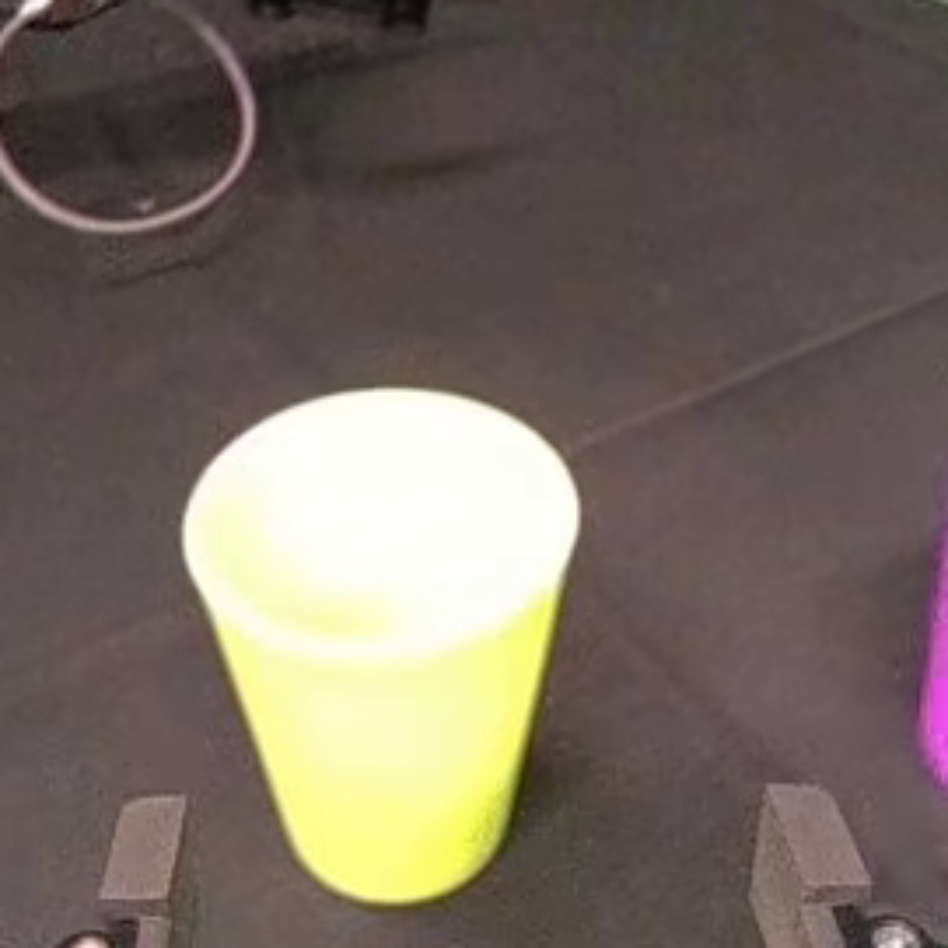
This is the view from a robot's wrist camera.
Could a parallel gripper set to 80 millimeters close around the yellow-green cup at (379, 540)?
yes
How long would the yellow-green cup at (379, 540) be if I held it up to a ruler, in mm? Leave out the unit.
91
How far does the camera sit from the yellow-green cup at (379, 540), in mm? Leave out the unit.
261
